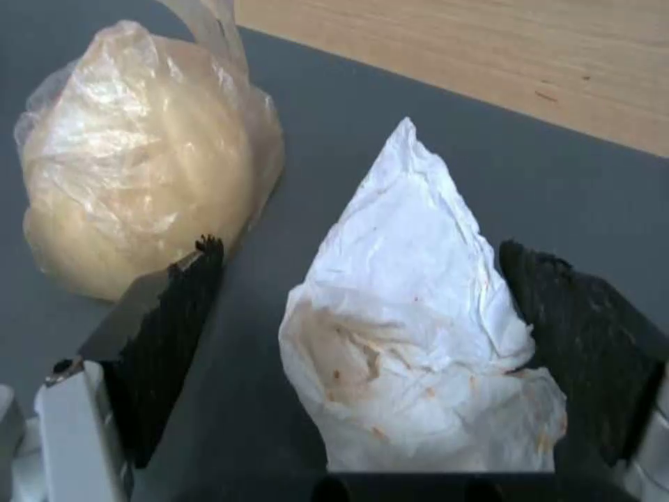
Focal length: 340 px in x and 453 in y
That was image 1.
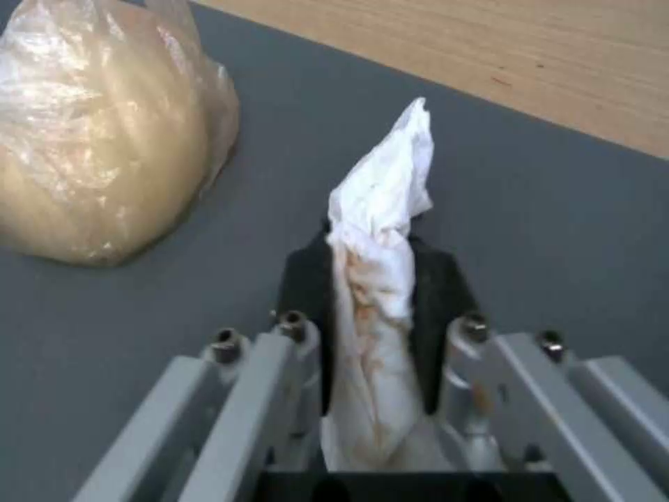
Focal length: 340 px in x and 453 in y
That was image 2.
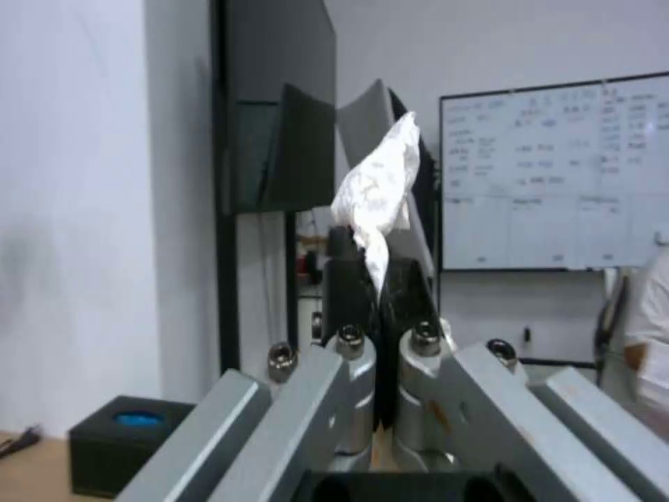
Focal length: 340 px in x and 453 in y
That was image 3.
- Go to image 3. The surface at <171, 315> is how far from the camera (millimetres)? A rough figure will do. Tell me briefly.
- 788 mm from the camera.
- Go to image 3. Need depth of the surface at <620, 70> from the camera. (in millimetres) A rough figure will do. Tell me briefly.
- Looks like 2303 mm.
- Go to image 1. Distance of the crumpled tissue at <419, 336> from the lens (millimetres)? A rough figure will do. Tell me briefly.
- I'd estimate 94 mm.
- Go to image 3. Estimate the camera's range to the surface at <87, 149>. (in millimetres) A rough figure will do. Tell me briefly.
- It's roughly 733 mm from the lens.
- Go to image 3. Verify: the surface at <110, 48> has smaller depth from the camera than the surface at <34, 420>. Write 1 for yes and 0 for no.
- 1
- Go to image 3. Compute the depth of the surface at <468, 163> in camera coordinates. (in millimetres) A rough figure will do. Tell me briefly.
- I'd say 2443 mm.
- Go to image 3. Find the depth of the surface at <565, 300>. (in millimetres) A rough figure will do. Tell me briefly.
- Its depth is about 2579 mm.
